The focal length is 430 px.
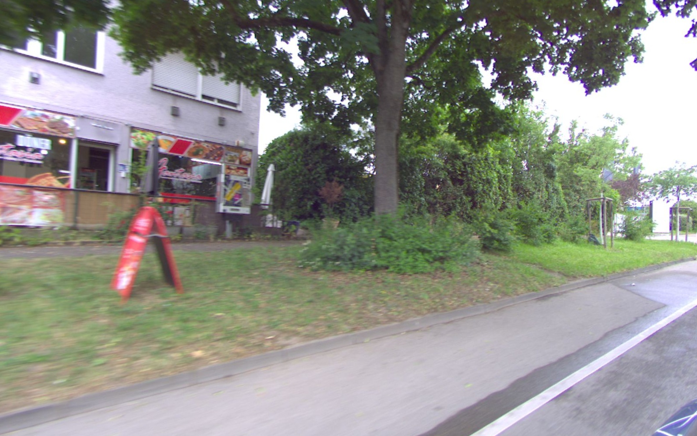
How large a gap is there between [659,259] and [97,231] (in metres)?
16.6

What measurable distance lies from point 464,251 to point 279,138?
10.1m

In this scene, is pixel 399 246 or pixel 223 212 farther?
pixel 223 212

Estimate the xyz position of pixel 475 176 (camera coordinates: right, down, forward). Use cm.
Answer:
(542, -172, 1893)

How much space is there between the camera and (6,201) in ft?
27.7

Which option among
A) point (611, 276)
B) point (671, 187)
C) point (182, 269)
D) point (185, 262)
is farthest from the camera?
point (671, 187)

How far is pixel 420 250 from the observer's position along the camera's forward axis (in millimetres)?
8282

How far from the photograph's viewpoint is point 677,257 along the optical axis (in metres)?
16.3

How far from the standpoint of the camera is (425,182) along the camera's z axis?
17.1m

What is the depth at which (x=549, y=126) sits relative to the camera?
22.9 meters

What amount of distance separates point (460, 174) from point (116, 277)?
1708cm

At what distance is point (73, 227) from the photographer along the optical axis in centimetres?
930

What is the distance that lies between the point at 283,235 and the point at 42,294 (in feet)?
27.1

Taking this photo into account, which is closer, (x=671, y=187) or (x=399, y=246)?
(x=399, y=246)

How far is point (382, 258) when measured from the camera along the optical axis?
7684 millimetres

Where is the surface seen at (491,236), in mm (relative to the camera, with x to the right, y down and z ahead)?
(4010, 483, 12426)

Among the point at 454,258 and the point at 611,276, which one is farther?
the point at 611,276

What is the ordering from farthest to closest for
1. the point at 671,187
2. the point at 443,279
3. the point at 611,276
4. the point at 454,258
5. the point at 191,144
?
the point at 671,187 > the point at 191,144 > the point at 611,276 > the point at 454,258 > the point at 443,279

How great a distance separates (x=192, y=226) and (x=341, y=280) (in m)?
5.75

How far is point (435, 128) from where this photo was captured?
15.3 meters

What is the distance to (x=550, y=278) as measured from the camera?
374 inches

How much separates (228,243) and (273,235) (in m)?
2.60

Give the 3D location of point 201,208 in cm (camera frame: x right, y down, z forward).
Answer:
(-404, -26, 1159)
